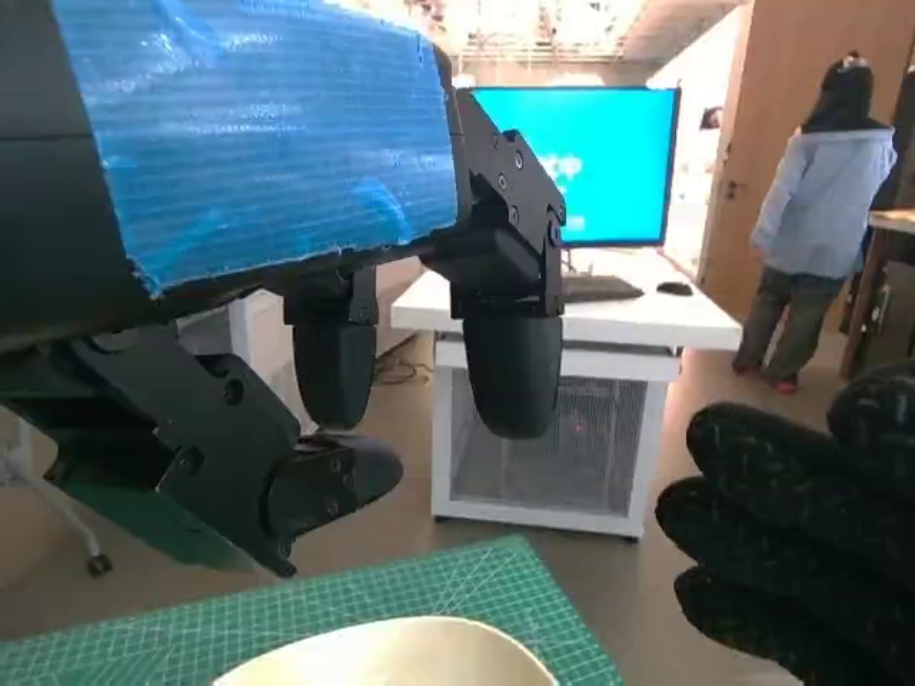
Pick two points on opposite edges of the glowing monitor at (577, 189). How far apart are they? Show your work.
Physical size ≈ 33.6 cm
Edges: (576, 86), (579, 246)
Size in pixels = √((579 − 576)² + (246 − 86)²) = 160 px
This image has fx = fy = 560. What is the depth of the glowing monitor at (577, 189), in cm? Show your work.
Depth = focal length × physical size ÷ size in pixels = 560 × 33.6 ÷ 160 = 117.6 cm
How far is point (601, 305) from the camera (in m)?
1.256
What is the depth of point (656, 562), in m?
1.441
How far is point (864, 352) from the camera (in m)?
2.604
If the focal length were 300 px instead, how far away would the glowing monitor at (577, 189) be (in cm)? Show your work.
Depth = focal length × physical size ÷ size in pixels = 300 × 33.6 ÷ 160 = 63.0 cm
